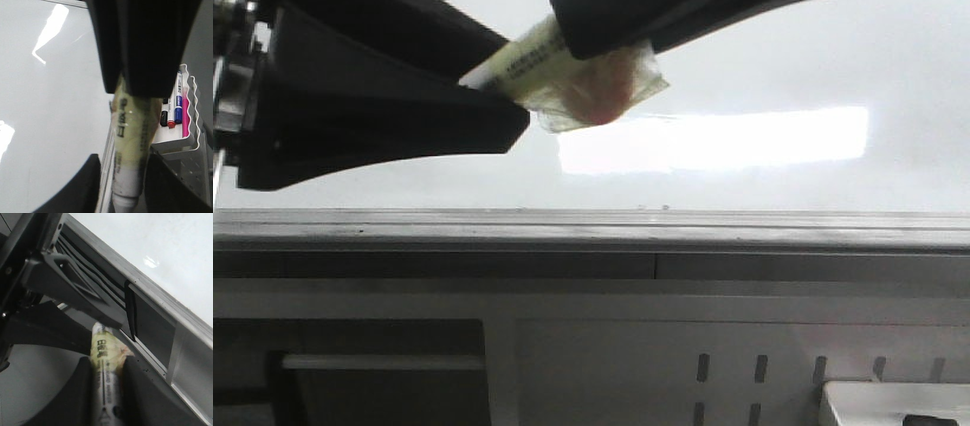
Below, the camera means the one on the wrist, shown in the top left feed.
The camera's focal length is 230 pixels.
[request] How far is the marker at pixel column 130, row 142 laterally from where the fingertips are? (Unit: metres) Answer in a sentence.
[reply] The TCP must translate sideways to align with the marker at pixel column 130, row 142, by 0.004m right.
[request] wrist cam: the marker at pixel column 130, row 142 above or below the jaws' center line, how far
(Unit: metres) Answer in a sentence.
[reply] Relative to where the jaws point in the wrist view, the marker at pixel column 130, row 142 is 0.019m up.
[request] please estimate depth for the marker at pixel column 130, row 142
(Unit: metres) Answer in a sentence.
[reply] From the viewpoint of this photo, the marker at pixel column 130, row 142 is 0.104m away.
